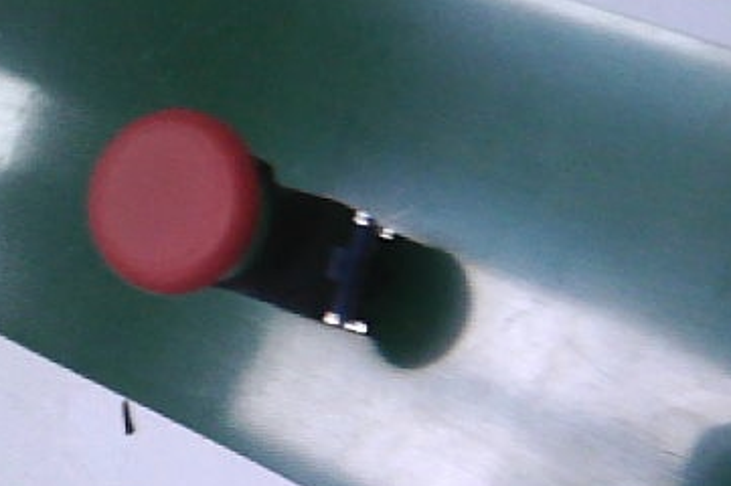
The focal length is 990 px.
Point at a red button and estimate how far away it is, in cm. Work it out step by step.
Location: (175, 195)
Edge pixels: (174, 110), (174, 292)
Apparent span = 292 - 110 = 182 px
True span: about 3.3 cm
Distance = focal length * true span / apparent span = 990 * 3.3 / 182 = 18.0 cm
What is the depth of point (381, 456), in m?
0.263
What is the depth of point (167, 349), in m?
0.284
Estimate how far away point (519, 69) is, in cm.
26.3
